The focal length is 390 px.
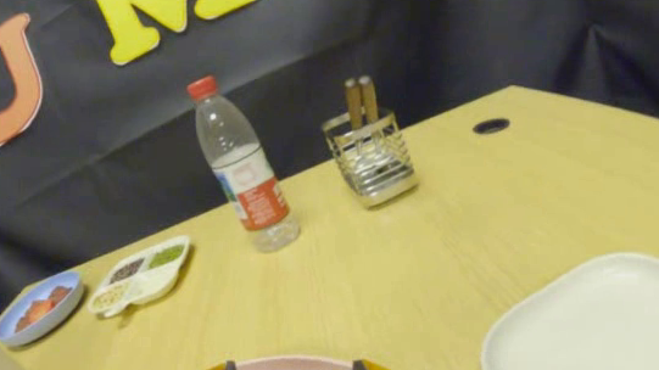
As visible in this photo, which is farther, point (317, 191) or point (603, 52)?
point (603, 52)

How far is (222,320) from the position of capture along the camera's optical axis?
360 millimetres

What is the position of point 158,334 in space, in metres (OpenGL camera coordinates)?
(-0.183, -0.186, -0.369)

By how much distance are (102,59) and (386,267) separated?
74.6cm

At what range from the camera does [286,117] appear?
796 mm

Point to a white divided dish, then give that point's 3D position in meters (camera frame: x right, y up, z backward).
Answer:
(140,274), at (-0.270, -0.147, -0.504)

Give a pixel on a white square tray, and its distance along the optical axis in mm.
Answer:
[610,352], 156 mm

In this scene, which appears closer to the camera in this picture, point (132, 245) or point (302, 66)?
point (132, 245)

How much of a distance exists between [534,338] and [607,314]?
0.168 ft

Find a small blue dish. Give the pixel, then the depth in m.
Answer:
(37, 307), 0.506 m

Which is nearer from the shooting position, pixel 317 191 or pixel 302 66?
pixel 317 191

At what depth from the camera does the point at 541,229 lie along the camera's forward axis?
0.304 metres

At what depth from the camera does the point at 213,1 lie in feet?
2.308

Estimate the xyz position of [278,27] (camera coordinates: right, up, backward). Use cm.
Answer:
(-10.0, 37.0, -73.8)

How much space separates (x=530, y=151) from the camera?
17.77 inches

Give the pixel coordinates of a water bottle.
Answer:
(246, 168)

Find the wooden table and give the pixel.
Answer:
(465, 236)

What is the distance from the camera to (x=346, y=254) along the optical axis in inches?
15.71

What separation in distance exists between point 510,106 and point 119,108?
0.775 m

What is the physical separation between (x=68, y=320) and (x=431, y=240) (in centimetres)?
53.5

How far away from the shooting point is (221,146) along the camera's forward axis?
0.415 m

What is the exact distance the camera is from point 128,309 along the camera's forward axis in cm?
44.7
